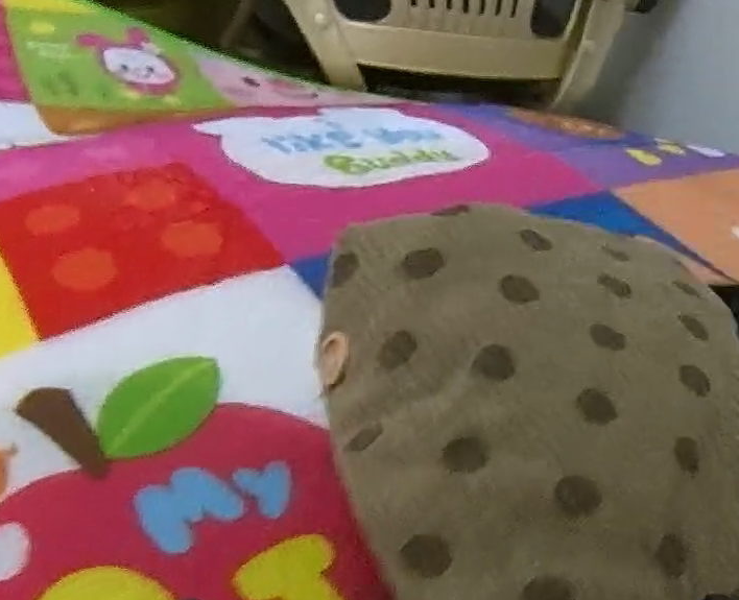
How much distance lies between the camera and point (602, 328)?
178 mm

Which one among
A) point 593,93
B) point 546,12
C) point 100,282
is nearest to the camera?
point 100,282

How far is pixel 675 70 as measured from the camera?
0.99 m

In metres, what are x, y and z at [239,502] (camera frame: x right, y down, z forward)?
(-0.034, 0.051, 0.196)

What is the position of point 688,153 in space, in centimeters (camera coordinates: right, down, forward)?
(20.4, -10.1, 47.9)

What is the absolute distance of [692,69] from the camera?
957 millimetres

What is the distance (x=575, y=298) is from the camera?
0.18 meters

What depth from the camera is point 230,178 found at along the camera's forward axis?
33.5 cm

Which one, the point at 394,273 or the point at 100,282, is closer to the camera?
the point at 394,273

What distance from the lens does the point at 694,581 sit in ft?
0.46

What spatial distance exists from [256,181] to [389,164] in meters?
0.07

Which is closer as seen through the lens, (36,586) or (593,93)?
(36,586)

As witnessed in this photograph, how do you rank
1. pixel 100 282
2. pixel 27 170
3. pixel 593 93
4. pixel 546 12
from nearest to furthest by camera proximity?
pixel 100 282 < pixel 27 170 < pixel 546 12 < pixel 593 93

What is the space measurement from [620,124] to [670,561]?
41.62 inches

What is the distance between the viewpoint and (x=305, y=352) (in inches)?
9.82

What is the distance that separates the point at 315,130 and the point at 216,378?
0.20 metres

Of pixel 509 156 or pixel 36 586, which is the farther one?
pixel 509 156

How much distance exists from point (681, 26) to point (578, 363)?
95.9 cm

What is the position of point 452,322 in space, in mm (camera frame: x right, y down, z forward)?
(19, 5, 178)

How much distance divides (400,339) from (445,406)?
0.073 ft

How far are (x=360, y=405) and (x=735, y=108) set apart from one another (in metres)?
0.89

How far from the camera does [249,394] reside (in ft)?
0.75

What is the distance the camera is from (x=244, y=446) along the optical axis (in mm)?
212
